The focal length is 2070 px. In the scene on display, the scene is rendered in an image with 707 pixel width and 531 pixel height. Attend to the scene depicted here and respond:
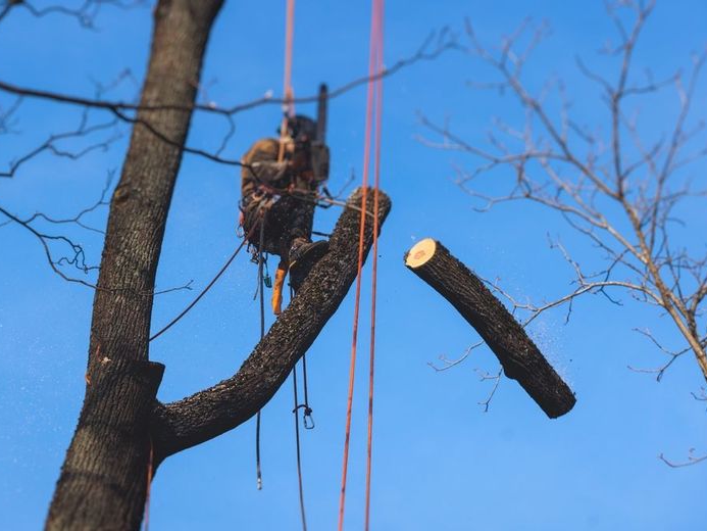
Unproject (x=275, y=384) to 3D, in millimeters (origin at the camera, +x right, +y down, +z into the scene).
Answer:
(-434, 665, 11597)

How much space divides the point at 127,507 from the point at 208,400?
1449mm

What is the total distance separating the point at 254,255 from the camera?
1311 centimetres

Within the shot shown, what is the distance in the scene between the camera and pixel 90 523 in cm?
938

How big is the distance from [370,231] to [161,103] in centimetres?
349

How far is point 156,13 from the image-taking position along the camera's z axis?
9.70m

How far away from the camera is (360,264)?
11.9 metres

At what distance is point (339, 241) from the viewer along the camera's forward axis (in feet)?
41.2

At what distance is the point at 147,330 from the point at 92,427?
881mm

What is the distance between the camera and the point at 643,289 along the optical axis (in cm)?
1111

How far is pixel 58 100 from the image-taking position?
25.7ft

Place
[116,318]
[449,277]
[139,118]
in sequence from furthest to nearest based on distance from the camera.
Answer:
1. [449,277]
2. [116,318]
3. [139,118]

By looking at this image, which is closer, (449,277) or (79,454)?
(79,454)

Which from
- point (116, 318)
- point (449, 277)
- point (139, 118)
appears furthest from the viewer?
point (449, 277)

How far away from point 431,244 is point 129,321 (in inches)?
101

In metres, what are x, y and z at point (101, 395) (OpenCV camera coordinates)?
(-1.25, 0.65, 10.31)

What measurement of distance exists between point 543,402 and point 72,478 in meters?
4.35

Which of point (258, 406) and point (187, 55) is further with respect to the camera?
point (258, 406)

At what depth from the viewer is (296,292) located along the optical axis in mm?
12800

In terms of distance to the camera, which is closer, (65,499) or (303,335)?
(65,499)

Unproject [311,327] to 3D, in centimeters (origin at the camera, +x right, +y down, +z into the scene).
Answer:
(-24, 36, 1196)

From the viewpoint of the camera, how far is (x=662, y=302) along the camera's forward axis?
412 inches

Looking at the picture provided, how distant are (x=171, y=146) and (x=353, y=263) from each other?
2.72 meters
